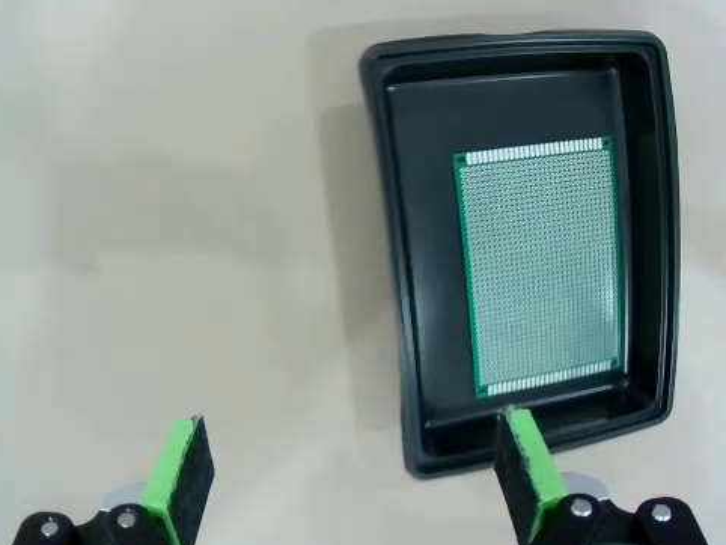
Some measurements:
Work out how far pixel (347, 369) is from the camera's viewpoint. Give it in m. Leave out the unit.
0.256

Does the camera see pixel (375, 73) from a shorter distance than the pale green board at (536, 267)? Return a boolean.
true

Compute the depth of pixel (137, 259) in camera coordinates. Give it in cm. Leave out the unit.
23.8

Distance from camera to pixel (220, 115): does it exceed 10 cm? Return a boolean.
true

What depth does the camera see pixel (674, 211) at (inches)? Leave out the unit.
8.6

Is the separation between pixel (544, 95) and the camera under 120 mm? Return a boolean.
false

